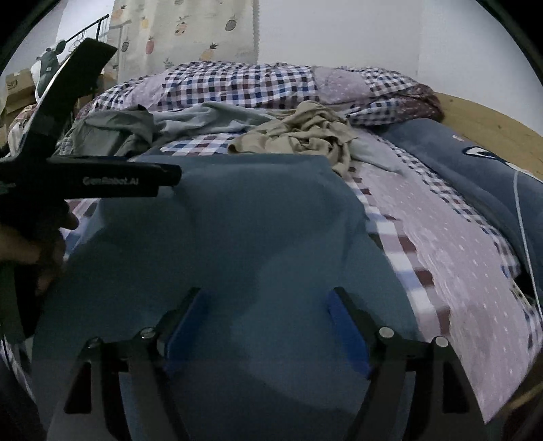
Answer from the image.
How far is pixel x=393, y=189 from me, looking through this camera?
Pixel x=393, y=189 appears at a camera distance of 32.4 cm.
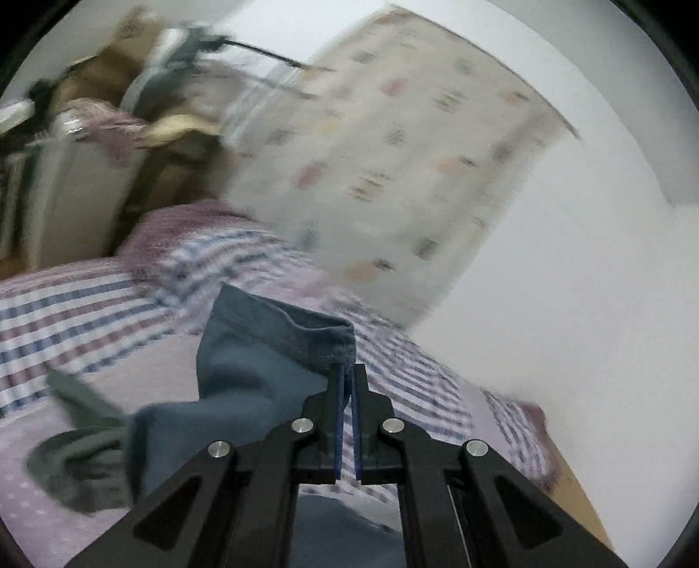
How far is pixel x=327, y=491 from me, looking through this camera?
Pixel x=327, y=491 appears at a camera distance of 48.3 cm.
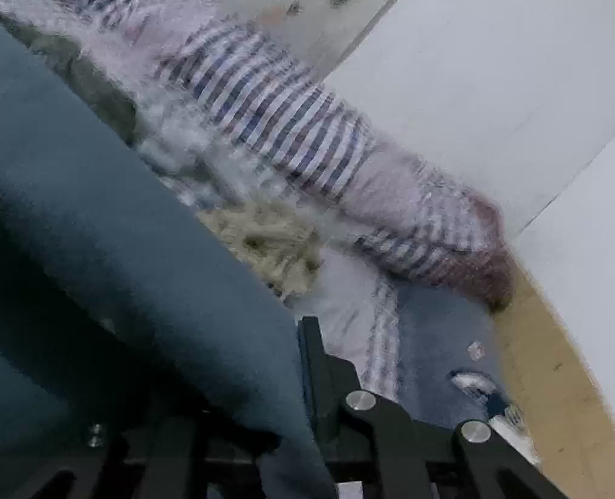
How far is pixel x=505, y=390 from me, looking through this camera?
Pixel x=505, y=390 appears at a camera distance of 84.8 cm.
